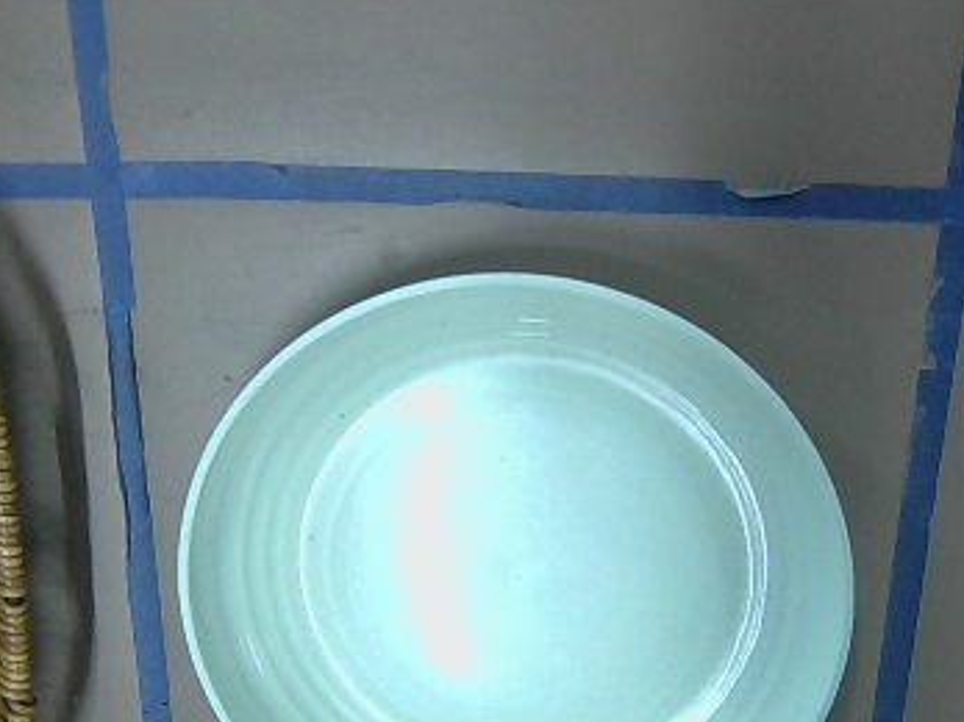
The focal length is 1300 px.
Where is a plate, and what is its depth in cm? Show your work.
Location: (518, 562)
Opposite edges: (179, 583), (851, 583)
Apparent span = 851 − 179 = 672 px
Physical span ≈ 19.6 cm
Depth = focal length × physical span / apparent span = 1300 × 19.6 / 672 = 37.9 cm
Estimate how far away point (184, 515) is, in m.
0.371
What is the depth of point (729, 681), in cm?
39.9
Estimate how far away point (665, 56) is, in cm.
34.3
